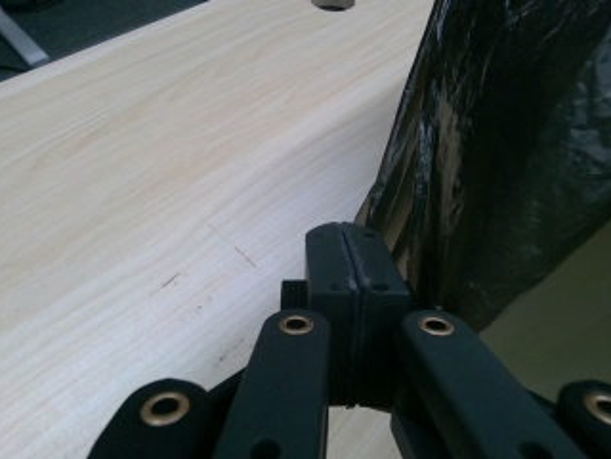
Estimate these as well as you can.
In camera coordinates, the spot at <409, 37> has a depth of 420 millimeters.
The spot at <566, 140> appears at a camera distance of 76 millimeters.
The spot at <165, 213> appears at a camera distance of 280 millimeters.
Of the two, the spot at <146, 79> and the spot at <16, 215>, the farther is the spot at <146, 79>.
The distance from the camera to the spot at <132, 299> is 243 millimeters.
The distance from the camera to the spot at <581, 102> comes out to 74 millimeters.
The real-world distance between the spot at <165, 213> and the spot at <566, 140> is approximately 249 millimeters.
